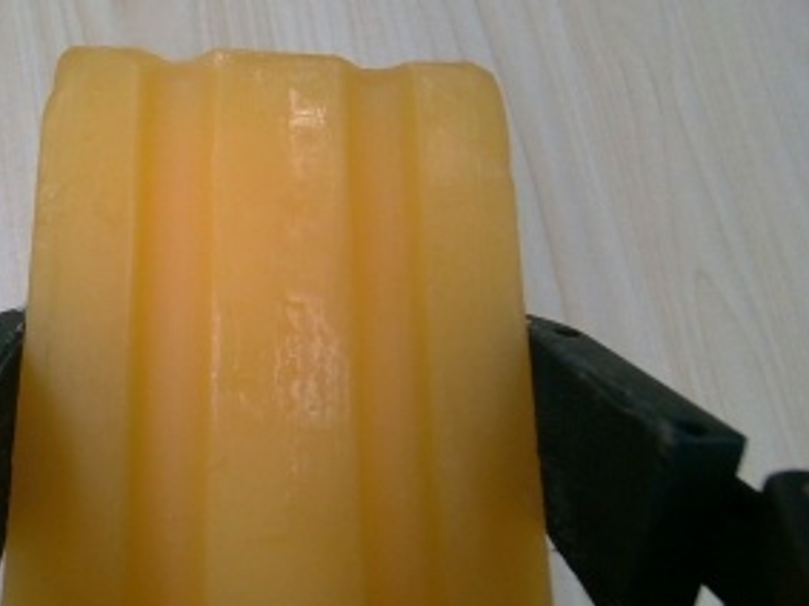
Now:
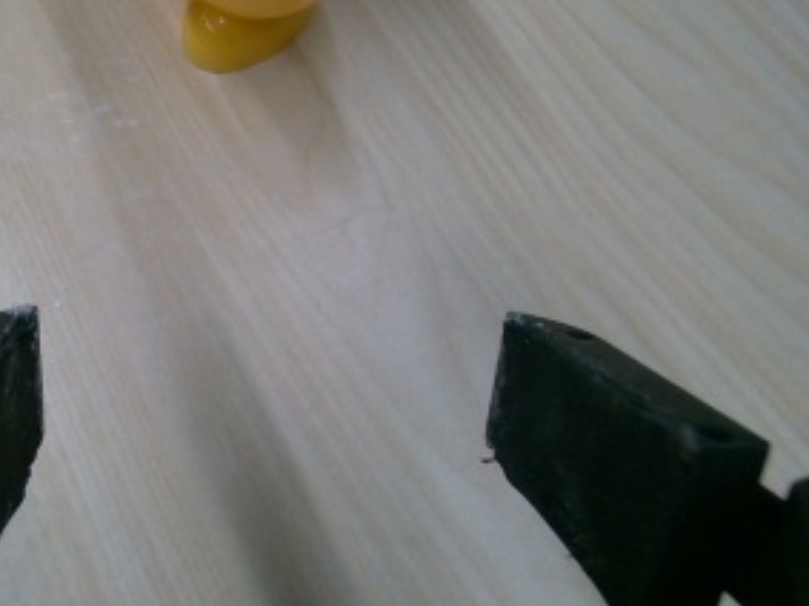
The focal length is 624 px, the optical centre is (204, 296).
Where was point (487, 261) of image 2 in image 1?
out of view
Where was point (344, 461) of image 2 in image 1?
out of view
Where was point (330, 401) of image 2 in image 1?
out of view
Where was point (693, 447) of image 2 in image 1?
on the gripper
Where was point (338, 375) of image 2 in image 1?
out of view
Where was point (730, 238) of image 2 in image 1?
out of view
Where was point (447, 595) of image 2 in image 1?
out of view
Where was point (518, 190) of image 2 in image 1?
out of view
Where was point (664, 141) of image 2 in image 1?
out of view
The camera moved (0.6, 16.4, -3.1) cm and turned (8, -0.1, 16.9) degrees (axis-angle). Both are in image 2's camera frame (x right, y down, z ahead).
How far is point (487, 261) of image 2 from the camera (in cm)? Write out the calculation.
In image 1: out of view, so can't triangulate
Estimated depth ≈ 18.6 cm
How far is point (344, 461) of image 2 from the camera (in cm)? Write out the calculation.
In image 1: out of view, so can't triangulate
Estimated depth ≈ 16.8 cm
